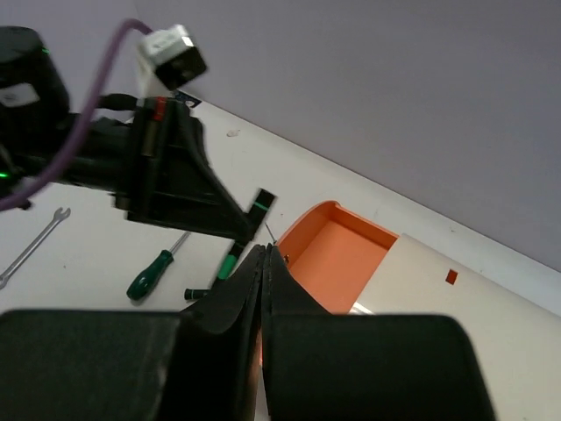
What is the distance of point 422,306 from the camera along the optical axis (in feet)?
0.89

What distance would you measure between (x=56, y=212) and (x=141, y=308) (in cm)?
31.4

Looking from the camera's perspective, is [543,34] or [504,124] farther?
[504,124]

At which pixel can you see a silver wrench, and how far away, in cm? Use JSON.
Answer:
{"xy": [33, 248], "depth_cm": 65.2}

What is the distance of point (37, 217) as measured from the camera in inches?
27.51

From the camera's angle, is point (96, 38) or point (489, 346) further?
point (96, 38)

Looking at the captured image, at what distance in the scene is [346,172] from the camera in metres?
0.70

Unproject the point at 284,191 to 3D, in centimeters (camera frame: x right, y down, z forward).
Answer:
(0.7, -4.8, 68.1)

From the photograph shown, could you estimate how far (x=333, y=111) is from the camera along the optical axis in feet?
2.04

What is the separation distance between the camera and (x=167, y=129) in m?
0.26

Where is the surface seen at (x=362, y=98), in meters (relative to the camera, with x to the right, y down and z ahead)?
(0.134, -0.192, 0.562)

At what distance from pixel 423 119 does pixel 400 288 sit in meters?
0.33

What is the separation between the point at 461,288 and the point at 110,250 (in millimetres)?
585

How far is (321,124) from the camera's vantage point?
0.67m

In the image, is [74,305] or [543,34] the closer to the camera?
[543,34]

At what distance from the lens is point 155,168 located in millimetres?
259

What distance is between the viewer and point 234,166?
734 mm

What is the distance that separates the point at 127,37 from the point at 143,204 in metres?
0.74
